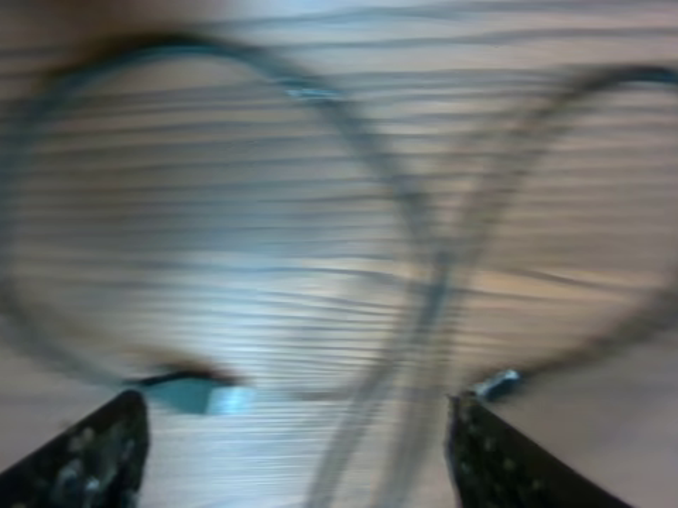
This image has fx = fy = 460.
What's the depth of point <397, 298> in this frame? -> 19.3 centimetres
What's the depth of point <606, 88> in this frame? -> 16.0 centimetres
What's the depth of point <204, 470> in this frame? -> 23.2 centimetres
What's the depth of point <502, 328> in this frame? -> 21.6 centimetres
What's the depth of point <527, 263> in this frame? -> 19.7 centimetres
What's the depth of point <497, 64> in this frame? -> 14.8 centimetres
